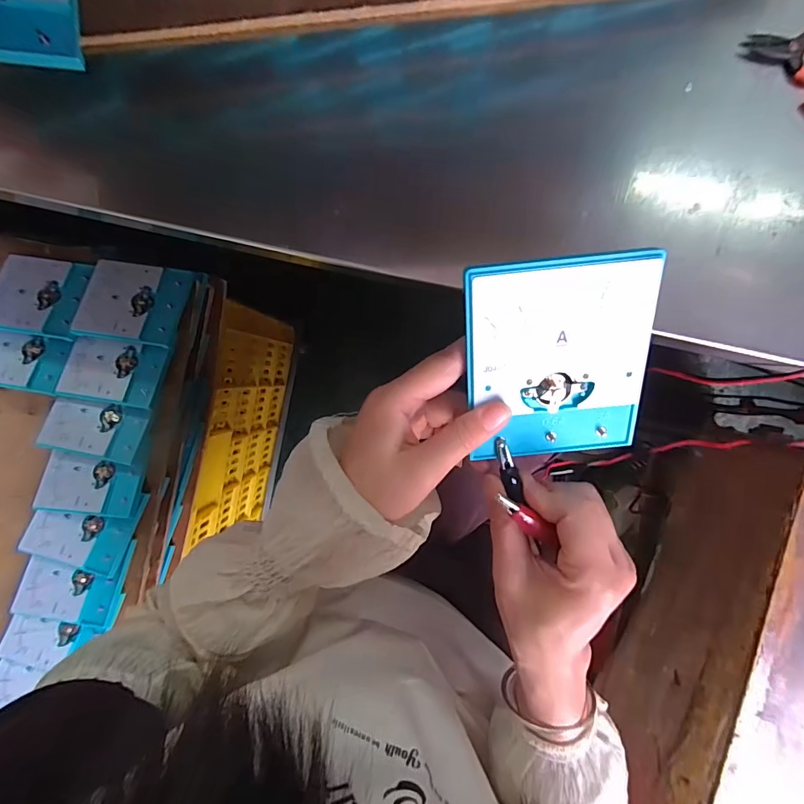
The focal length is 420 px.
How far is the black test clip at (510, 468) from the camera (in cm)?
25.5
